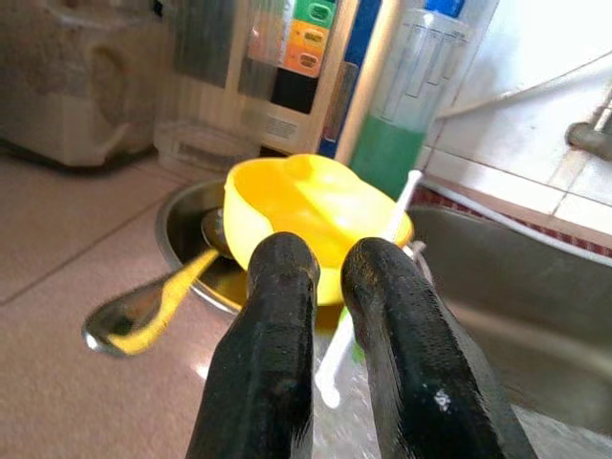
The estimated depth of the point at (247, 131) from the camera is 34 centimeters.
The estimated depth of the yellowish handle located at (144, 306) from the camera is 14 centimeters.
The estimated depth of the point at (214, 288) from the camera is 19 centimeters.
